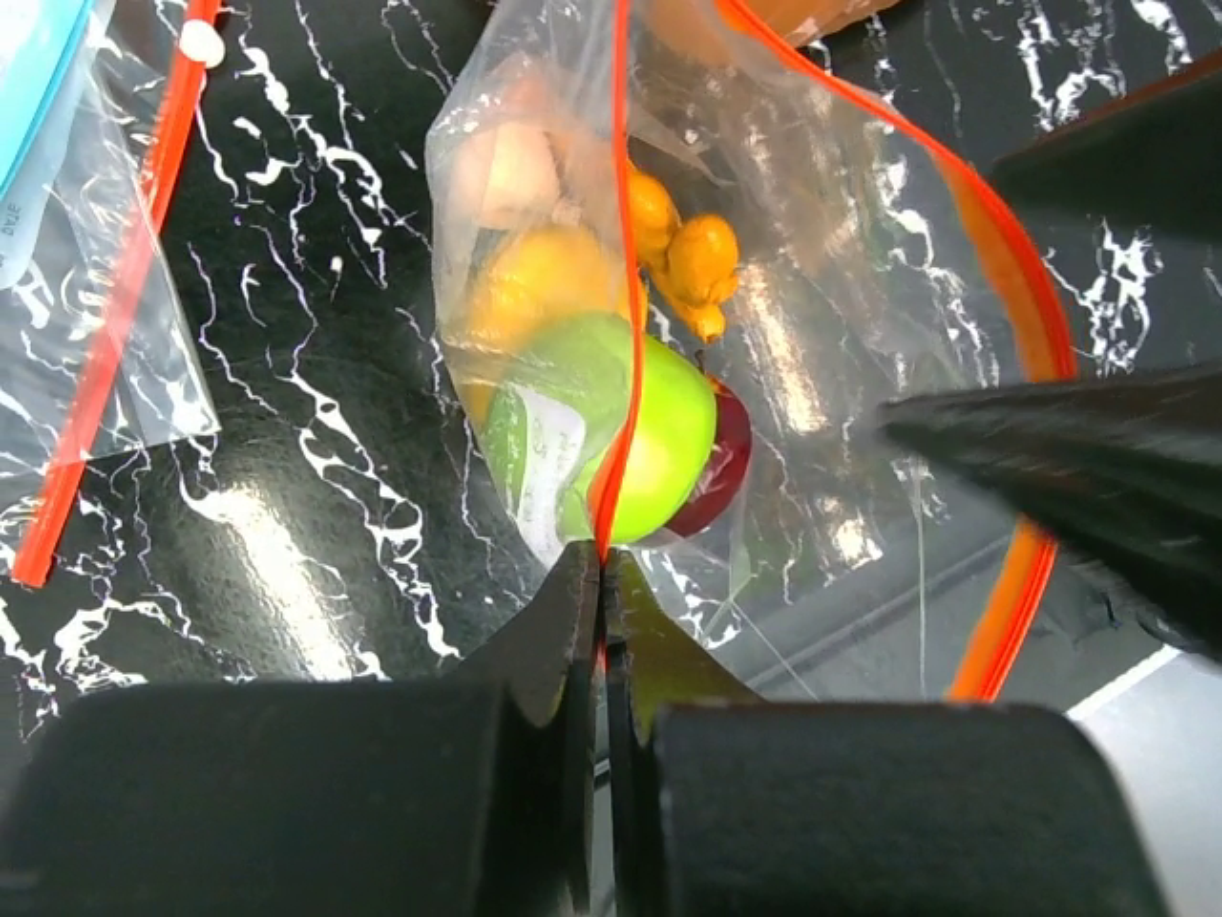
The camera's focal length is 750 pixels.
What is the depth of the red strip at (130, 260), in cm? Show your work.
True size ≈ 23.5 cm
Endpoints: (29, 585), (193, 62)
Size in the image = √((193 − 29)² + (585 − 62)²) = 548 px
Depth = focal length × true size ÷ size in the image = 750 × 23.5 ÷ 548 = 32.2 cm
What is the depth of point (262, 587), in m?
0.344
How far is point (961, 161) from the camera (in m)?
0.414
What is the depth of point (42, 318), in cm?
30.9
